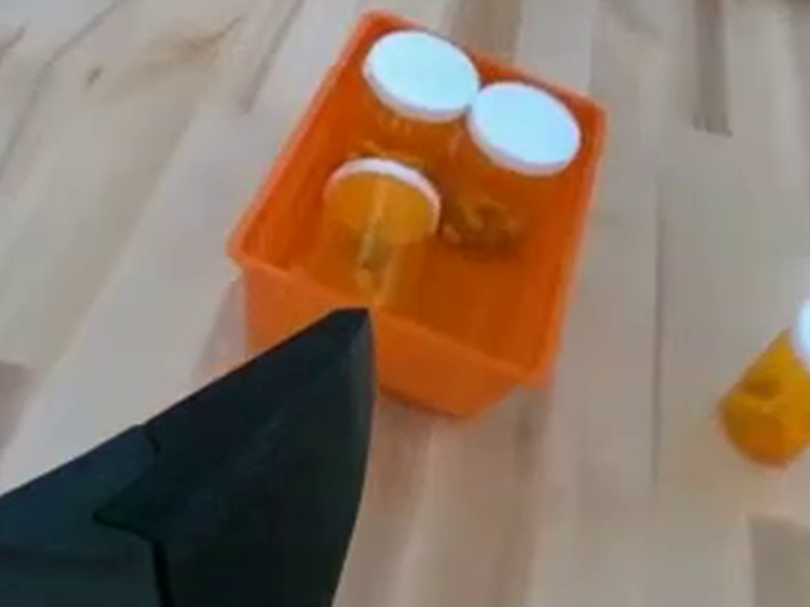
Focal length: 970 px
Prompt: Does a 10 centimeters opening suffice to grasp the white cap near (x=419, y=73) across its width?
Response: yes

Prompt: Quick check: width of the bottle near (x=518, y=145)?
Response: 4.3 centimeters

Prompt: Estimate the actual length of the bottle near (x=518, y=145).
Response: 7.3 centimeters

